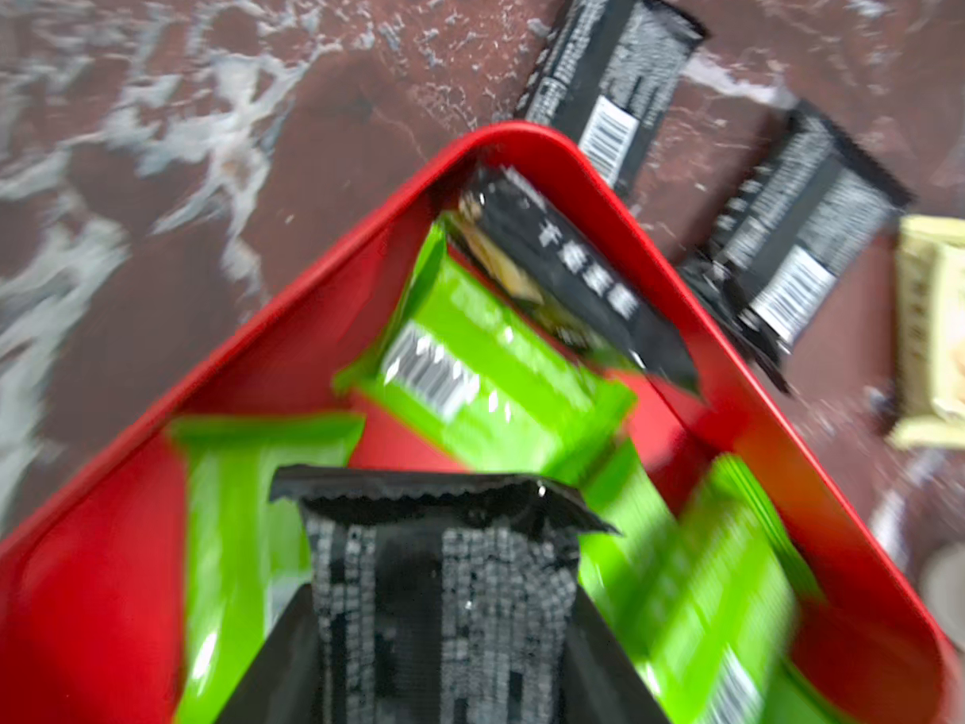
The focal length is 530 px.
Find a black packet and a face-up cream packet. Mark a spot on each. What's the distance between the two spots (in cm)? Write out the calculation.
Black packet: at (620, 48), depth ≈ 17.3 cm
Face-up cream packet: at (964, 262), depth ≈ 19.4 cm
Difference across the image ≈ 14.7 cm
Depth difference = 19.4 − 17.3 = 2.1 cm
Total distance = √(difference across the image² + depth difference²) = √(14.7² + 2.1²) = 14.8 cm
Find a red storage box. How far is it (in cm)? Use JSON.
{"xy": [28, 683], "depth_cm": 14.0}
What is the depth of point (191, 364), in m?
0.161
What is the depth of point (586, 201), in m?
0.126
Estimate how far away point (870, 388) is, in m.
0.203
